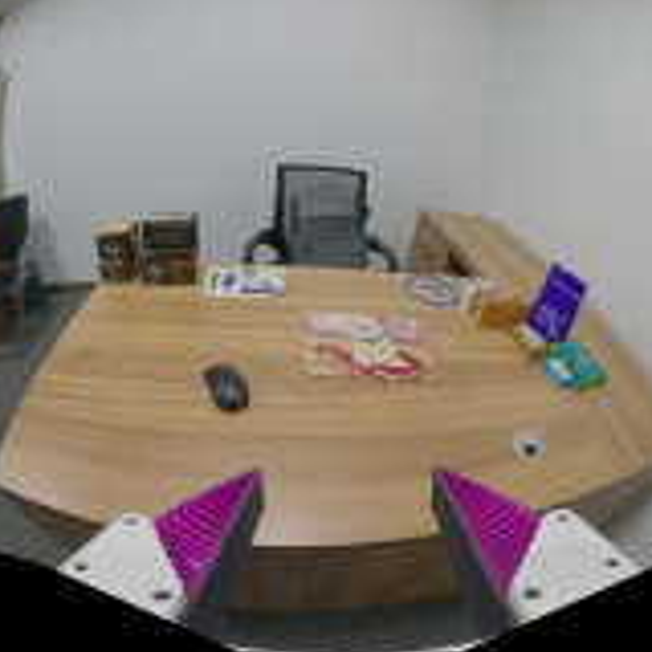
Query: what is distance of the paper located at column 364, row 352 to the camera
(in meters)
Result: About 0.706 m.
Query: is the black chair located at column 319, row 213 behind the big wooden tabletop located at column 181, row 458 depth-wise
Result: Yep.
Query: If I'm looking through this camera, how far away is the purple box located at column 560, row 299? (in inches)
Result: About 30.5 in.
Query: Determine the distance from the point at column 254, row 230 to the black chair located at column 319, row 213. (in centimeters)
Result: About 68.4 cm.
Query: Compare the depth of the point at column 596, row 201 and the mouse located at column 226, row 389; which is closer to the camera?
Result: The mouse located at column 226, row 389.
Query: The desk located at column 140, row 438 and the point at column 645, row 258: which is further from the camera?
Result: The point at column 645, row 258.
